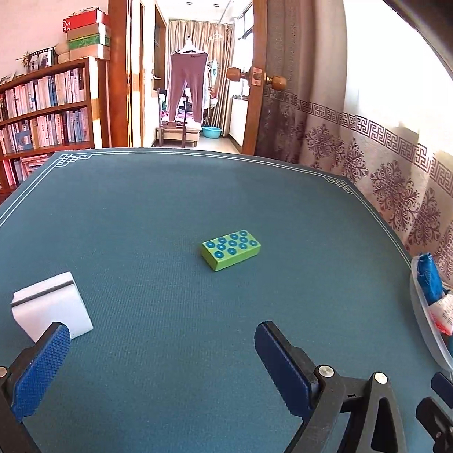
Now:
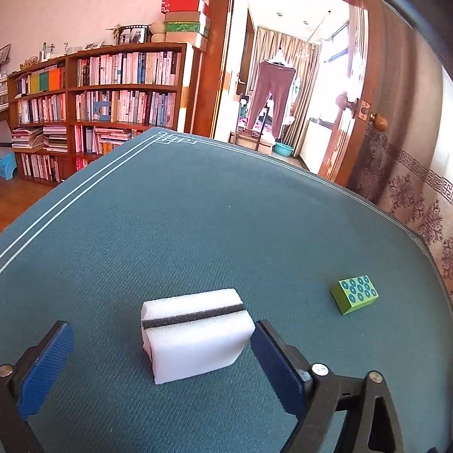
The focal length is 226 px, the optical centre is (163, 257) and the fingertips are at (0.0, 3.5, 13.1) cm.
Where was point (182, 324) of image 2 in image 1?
[30, 301]
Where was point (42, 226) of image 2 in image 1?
out of view
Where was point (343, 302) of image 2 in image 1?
[211, 260]
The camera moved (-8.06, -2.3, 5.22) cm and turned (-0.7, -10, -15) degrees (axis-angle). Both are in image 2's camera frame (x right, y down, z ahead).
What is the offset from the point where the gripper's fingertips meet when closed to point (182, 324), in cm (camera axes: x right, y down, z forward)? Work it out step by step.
In image 1: (30, 301)
Lens distortion: too large to triangulate
Depth by eye: about 9.9 cm
Right of the camera = (x - centre x) * depth / focal length = (182 - 163) * 9.9 / 226 = 0.8 cm
Down from the camera = (y - centre y) * depth / focal length = (324 - 257) * 9.9 / 226 = 2.9 cm
From the fingertips = (right, down, depth) - fingertips = (0.8, 2.9, 9.9) - (0.0, 3.5, 13.1) = (0.8, -0.6, -3.2) cm
Between the fingers? maybe
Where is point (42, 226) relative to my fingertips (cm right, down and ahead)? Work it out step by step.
In image 1: out of view, so can't triangulate
Depth by eye: about 20.4 cm
Right of the camera: about -12.3 cm
Down from the camera: about -3.1 cm
From the fingertips = (right, down, depth) - fingertips = (-12.3, -3.1, 20.4) - (0.0, 3.5, 13.1) = (-12.3, -6.6, 7.3) cm
Between the fingers? no
